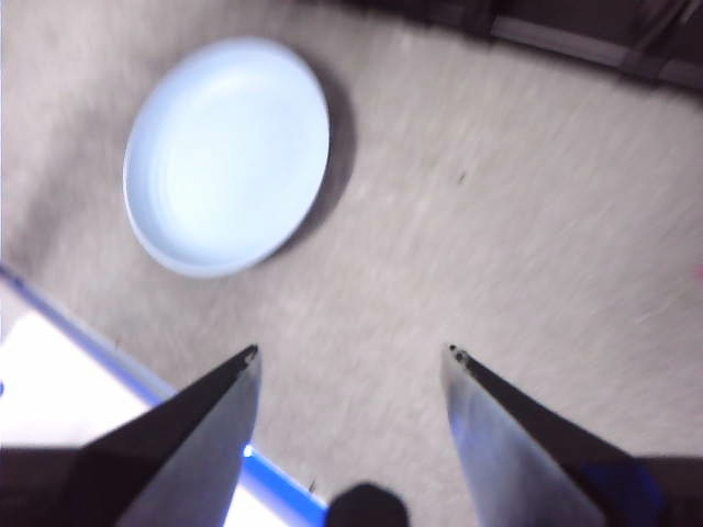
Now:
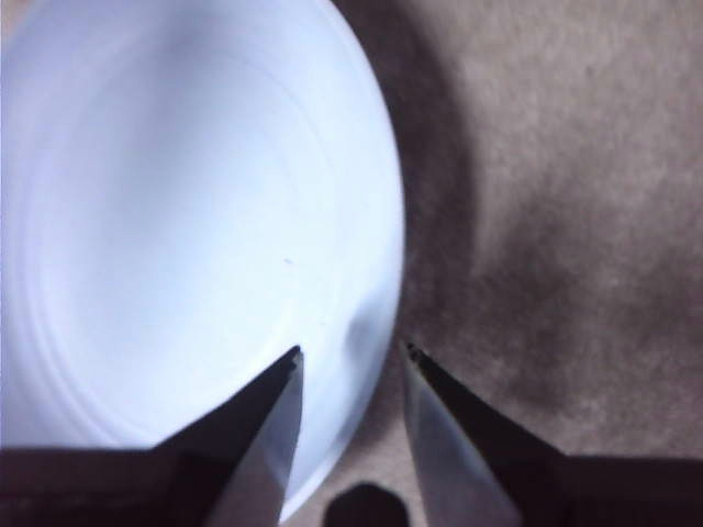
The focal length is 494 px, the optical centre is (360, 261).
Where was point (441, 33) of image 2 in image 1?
[347, 81]
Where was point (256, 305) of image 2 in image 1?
[276, 180]
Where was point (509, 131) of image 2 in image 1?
[368, 111]
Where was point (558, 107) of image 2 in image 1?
[383, 103]
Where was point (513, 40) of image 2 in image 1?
[370, 83]
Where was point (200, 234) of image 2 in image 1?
[252, 156]
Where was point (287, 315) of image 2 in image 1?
[289, 181]
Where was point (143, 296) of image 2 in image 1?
[223, 185]
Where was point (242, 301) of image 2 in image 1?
[270, 179]
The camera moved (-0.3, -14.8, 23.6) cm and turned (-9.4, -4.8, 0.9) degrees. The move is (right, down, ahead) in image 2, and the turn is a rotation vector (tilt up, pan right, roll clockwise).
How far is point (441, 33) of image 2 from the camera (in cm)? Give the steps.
Match in image 1: (347, 81)
Lens distortion: small
With the camera's turn undone = (347, 81) rotated by (9.4, 4.8, -0.9) degrees = (385, -18)
Parallax in x = 385 − 441 = -56 px
Pixels from centre = 385 − 360 = 25 px
Depth = (focal length × move right − pixels from centre × move ahead) ÷ parallax = (494 × (-0.3) − 25 × 23.6) ÷ (-56) = (-148.2 − 590) ÷ (-56) = -738.2 ÷ (-56) = 13.2 cm
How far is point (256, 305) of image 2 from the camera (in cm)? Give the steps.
Match in image 1: (276, 180)
Lens distortion: small
With the camera's turn undone = (276, 180) rotated by (9.4, 4.8, -0.9) degrees = (314, 96)
Parallax in y = 96 − 305 = -209 px
Pixels from centre = 96 − 261 = -165 px
Depth = (focal length × move down − pixels from centre × move ahead) ÷ parallax = (494 × (-14.8) − (-165) × 23.6) ÷ (-209) = (-7311.2 − (-3894)) ÷ (-209) = -3417.2 ÷ (-209) = 16.4 cm
